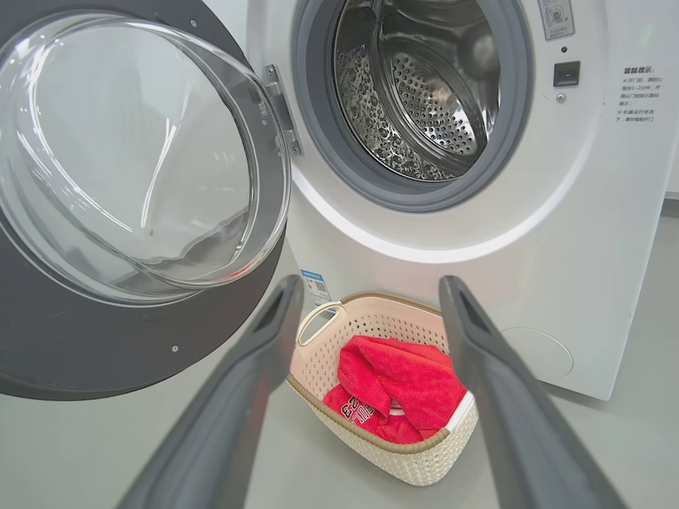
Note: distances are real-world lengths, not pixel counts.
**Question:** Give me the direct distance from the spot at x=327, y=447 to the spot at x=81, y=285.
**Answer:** 43.1 cm

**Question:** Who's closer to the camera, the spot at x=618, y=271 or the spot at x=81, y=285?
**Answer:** The spot at x=81, y=285

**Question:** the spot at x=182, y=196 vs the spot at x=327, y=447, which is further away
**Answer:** The spot at x=327, y=447

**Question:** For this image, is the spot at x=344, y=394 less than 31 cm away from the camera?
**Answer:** No

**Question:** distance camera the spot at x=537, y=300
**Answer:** 43.5 cm

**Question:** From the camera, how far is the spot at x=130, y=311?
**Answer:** 33.5 cm

